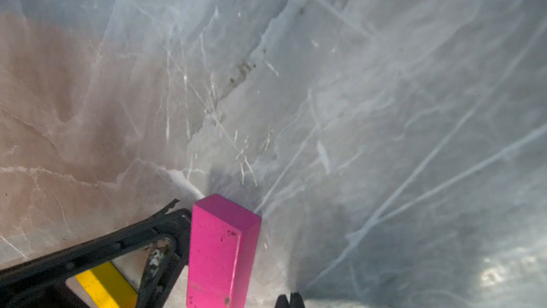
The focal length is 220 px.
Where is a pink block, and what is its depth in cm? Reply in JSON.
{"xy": [224, 227], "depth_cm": 9.5}
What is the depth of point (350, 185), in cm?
8.0
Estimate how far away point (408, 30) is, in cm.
6.3
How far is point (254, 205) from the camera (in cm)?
10.2
